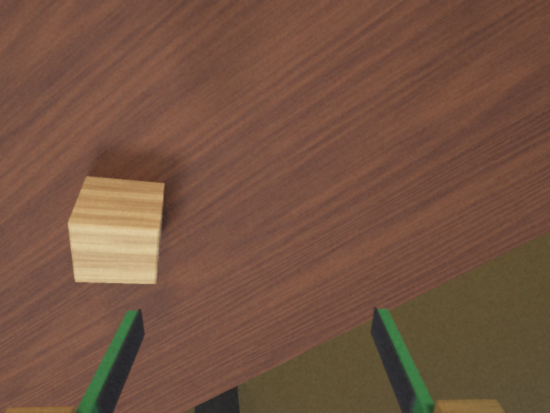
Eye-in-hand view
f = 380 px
Robot, how far are your fingertips from the block at (116, 231)? A rough figure will do.
=> about 0.07 m
Would moving the gripper 0.16 m in its pointing direction leave it still before the surface at (449, 189)? True or false?
=> false
In the image from the wrist camera, what shift lines the gripper up on the surface at (407, 76)? A rough figure will do.
=> right 0.07 m, then up 0.07 m
